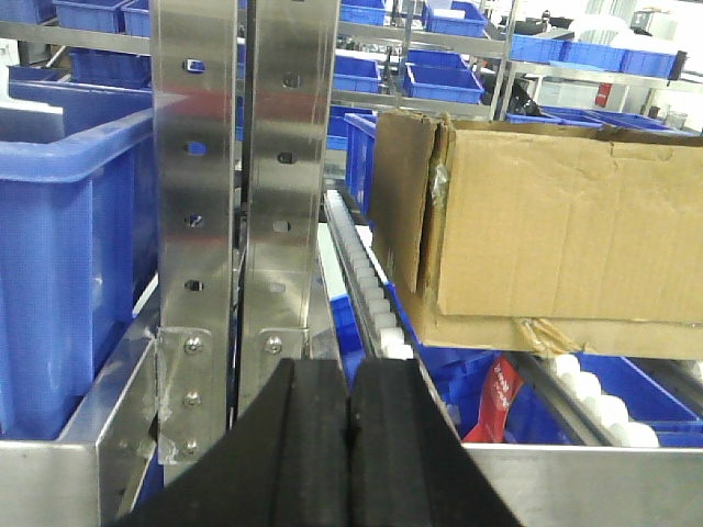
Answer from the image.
Q1. What depth would a depth sensor at the camera report for the blue bin located at (67, 240) in cm? Round it.
A1. Approximately 29 centimetres

Q2. From the camera's viewpoint, is the point at (60, 163) closer in than the point at (506, 231)? (yes/no)
A2. Yes

Q3. How far does the point at (86, 192) lie from the point of view of this shot in cm? Round it.
A3. Approximately 29 centimetres

